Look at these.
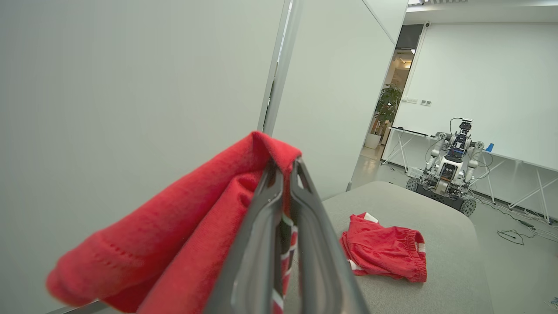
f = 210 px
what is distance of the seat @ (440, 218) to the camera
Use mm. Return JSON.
{"answer_mm": 872}

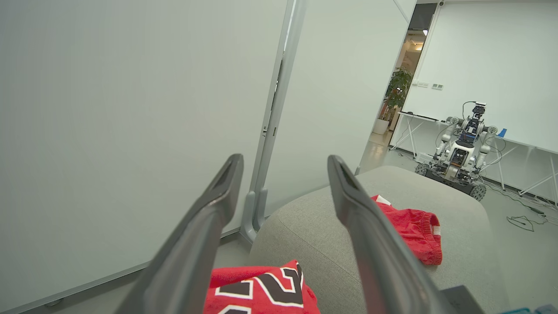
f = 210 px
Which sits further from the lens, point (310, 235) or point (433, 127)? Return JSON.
{"answer": "point (433, 127)"}

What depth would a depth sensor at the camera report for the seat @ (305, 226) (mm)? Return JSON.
{"answer_mm": 513}

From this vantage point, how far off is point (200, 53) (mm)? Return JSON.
{"answer_mm": 507}

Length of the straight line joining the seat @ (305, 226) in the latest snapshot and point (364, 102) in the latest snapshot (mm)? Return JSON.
{"answer_mm": 988}

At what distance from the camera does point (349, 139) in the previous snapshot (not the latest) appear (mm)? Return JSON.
{"answer_mm": 1347}

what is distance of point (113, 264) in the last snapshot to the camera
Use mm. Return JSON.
{"answer_mm": 535}

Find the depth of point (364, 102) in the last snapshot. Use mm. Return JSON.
{"answer_mm": 1263}

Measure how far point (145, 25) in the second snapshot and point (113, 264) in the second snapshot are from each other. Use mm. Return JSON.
{"answer_mm": 588}

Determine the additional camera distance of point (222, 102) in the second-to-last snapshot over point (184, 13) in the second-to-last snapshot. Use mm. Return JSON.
{"answer_mm": 153}

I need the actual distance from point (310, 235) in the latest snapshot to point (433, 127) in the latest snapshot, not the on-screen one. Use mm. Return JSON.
{"answer_mm": 3919}

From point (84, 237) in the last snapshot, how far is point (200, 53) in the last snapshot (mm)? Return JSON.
{"answer_mm": 508}

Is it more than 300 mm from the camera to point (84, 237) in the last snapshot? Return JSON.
{"answer": true}

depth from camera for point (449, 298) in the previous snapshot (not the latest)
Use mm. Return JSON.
{"answer_mm": 422}

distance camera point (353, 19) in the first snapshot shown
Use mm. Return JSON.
{"answer_mm": 969}

